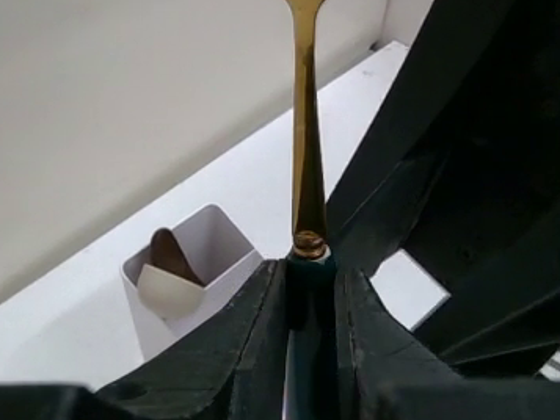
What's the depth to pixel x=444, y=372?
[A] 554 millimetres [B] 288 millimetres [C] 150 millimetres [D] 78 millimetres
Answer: [D] 78 millimetres
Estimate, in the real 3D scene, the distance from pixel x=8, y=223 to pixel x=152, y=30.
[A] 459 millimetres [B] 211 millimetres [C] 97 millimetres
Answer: [B] 211 millimetres
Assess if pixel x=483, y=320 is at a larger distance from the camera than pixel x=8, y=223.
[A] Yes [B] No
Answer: [B] No
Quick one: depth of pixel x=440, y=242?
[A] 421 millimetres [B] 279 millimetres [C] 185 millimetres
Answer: [C] 185 millimetres
